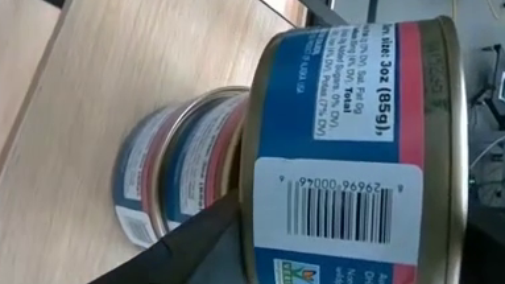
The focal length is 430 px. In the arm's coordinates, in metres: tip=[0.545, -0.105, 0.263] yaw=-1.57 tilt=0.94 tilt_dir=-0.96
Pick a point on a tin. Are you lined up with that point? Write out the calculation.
Tin: pixel (344, 177)
Going straight down, the gripper lands at: (125, 192)
Error right in the image ≈ -0.025 m (measured parallel to the ground, though from here the point appears right of the landing spot)
Error up in the image ≈ 0.006 m
Image right, in the arm's axes = (cos(yaw), sin(yaw)) = (cos(-1.57), sin(-1.57)) = (0.001, -1.000)
Image up, in the arm's axes = (-sin(yaw), cos(yaw)) = (1.000, 0.001)
Move = error right * image right + error up * image up = -0.025 * (0.001, -1.000) + 0.006 * (1.000, 0.001) = (0.006, 0.025) m
New position = tip + move = (0.545, -0.105) + (0.006, 0.025) = (0.551, -0.080) m
Distance to move = sqrt(0.006^2 + 0.025^2) = 0.026 m
Lined up (within 0.02 m)? 0.026 >= 0.02, so no
